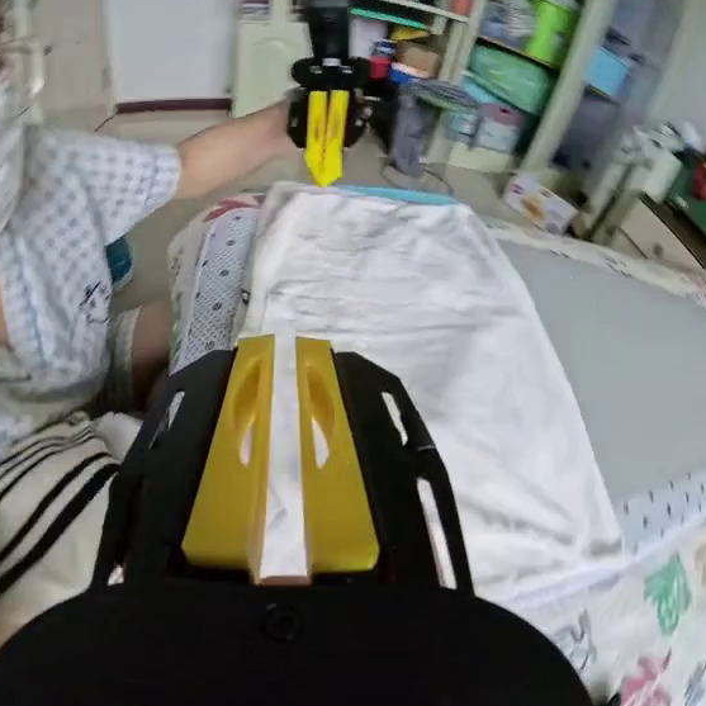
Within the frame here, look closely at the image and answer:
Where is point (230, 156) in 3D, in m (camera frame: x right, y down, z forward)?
(-0.153, -0.259, 0.407)

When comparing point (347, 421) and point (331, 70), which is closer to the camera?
point (347, 421)

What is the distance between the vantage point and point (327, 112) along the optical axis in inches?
12.08

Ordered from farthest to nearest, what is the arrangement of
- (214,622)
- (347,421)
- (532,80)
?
(532,80), (347,421), (214,622)

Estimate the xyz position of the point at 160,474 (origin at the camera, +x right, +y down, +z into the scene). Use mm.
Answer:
(-41, 27, 67)

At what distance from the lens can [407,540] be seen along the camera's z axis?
0.209 ft

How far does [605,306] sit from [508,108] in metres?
2.061

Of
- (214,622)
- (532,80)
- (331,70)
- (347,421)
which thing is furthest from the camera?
(532,80)

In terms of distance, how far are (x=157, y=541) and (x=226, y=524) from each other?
0.014 m

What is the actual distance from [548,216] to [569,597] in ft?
6.513

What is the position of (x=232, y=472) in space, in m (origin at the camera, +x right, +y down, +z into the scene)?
(-0.025, 0.026, 0.071)

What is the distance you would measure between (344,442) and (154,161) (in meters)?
0.435

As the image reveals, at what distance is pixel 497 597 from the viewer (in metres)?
0.240

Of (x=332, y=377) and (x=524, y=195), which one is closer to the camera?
(x=332, y=377)

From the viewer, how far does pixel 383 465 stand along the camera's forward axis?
0.078m

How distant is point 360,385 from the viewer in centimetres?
9.9

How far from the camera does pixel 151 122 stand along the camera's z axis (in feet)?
5.929

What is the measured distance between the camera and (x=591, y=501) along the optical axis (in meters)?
0.292

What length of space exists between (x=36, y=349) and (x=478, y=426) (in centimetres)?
40.8

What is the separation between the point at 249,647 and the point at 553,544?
321mm

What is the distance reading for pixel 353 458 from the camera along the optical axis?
0.258 feet

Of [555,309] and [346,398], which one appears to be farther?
[555,309]

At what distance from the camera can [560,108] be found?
1.656 meters
